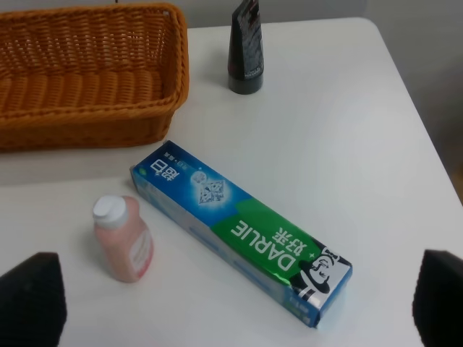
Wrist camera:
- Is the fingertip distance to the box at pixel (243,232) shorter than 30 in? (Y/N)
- Y
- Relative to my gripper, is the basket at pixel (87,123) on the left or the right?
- Left, I think.
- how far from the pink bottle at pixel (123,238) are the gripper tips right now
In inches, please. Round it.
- Distance is 11 in.
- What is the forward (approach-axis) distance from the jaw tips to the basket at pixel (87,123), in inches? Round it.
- 14 in along the approach axis.
